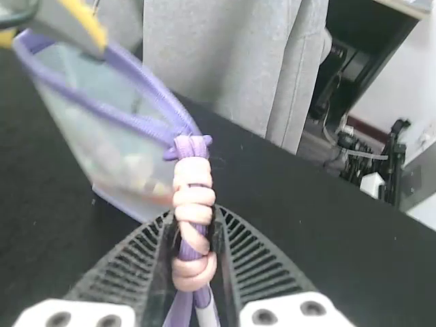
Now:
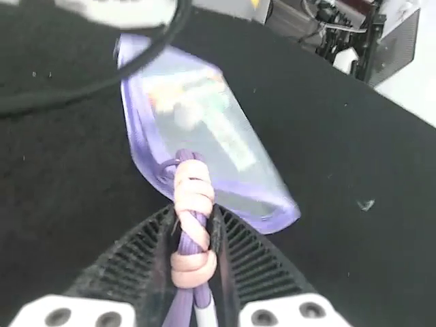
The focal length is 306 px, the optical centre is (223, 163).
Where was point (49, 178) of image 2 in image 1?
hidden
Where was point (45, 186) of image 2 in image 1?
hidden
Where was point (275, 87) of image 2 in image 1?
[323, 216]
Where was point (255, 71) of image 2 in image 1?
[302, 200]
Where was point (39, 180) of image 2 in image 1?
hidden
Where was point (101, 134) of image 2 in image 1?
hidden
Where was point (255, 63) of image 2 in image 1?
[301, 191]
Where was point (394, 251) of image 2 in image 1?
out of view
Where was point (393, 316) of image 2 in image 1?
out of view
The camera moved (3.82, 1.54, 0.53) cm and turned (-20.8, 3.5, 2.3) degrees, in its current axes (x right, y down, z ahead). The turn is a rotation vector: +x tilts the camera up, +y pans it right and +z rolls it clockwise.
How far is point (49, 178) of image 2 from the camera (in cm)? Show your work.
Same point in image 1: hidden, so can't triangulate
Depth ≈ 30.0 cm
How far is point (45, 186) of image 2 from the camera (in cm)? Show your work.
Same point in image 1: hidden, so can't triangulate
Depth ≈ 29.7 cm
